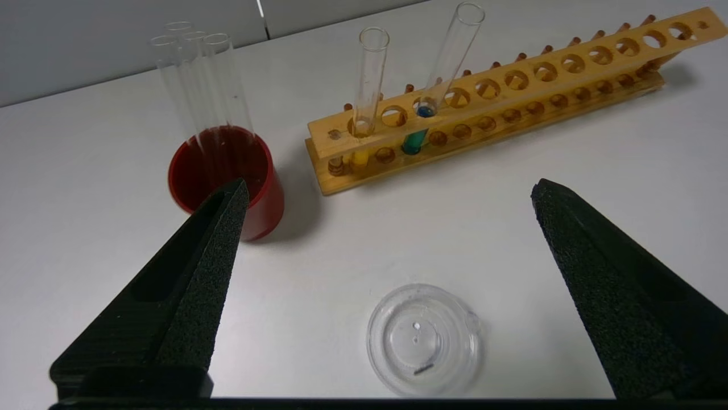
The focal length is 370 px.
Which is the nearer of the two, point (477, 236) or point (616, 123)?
point (477, 236)

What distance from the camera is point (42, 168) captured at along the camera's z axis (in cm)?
38.9

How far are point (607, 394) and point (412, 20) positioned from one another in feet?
1.474

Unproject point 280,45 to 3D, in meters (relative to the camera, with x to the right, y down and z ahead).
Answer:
(-0.097, -0.191, 0.445)

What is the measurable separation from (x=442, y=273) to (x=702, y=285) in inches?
9.84

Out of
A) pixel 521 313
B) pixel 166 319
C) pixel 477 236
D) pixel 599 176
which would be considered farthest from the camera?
pixel 599 176

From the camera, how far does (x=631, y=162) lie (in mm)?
399

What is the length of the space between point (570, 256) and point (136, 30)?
1.488ft

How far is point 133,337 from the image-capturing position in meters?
0.067

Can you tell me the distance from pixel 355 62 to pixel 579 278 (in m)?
0.395

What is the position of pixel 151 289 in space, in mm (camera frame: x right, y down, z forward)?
(-44, 19, 77)

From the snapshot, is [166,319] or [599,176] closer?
[166,319]

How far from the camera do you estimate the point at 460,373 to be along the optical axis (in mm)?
320

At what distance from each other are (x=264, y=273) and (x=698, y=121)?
0.512 metres

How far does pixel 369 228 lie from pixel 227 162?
0.484 ft

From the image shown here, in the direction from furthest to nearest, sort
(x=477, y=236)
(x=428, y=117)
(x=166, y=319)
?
(x=477, y=236) → (x=428, y=117) → (x=166, y=319)

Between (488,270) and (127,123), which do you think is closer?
(488,270)

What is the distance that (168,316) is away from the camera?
0.235 ft

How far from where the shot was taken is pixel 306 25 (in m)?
0.450

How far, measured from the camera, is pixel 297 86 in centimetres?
42.5

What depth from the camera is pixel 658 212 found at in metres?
0.377

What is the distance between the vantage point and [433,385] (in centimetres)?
31.7

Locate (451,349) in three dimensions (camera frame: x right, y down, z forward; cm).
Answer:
(8.2, 13.1, 32.7)
